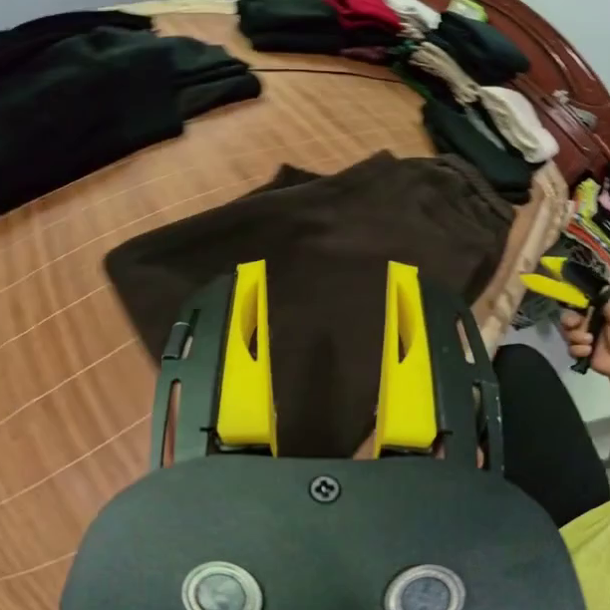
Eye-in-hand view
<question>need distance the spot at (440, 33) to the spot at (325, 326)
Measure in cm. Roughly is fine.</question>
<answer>about 141 cm</answer>
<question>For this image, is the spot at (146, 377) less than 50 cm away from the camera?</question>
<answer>yep</answer>
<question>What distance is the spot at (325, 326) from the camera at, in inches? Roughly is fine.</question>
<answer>about 15 in</answer>
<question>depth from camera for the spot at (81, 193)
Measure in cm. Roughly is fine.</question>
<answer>about 37 cm</answer>
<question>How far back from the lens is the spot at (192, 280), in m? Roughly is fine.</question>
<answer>about 0.35 m</answer>
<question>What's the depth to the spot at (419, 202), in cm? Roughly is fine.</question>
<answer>about 52 cm</answer>
